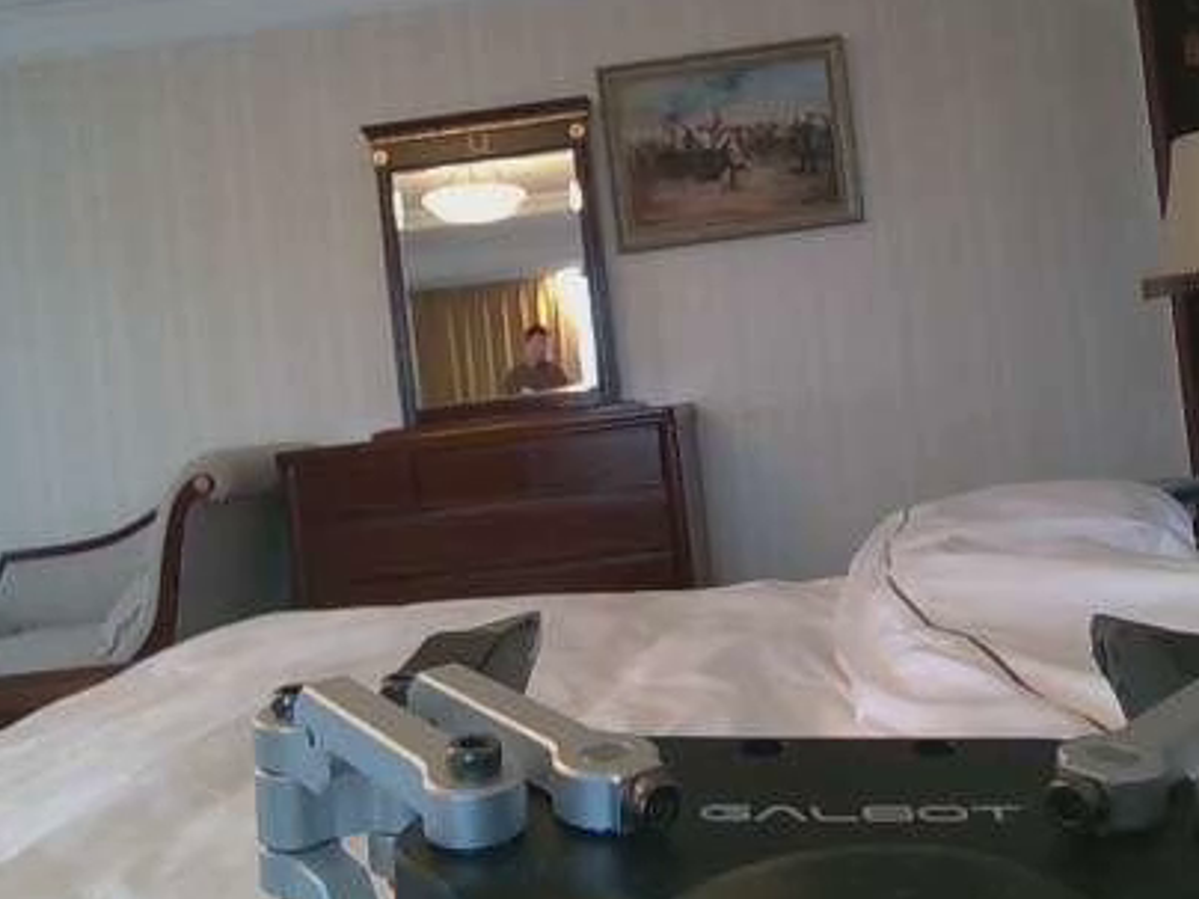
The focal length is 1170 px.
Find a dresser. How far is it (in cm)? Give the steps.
Pixel: (535, 502)
Opposite edges: (289, 517), (698, 492)
Apparent size = √((698 - 289)² + (517 - 492)²) = 410 px
Actual size ≈ 113.6 cm
Depth = focal length × actual size / apparent size = 1170 × 113.6 / 410 = 324.2 cm
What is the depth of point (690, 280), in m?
3.557
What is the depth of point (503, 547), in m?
3.148
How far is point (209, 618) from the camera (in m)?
3.084
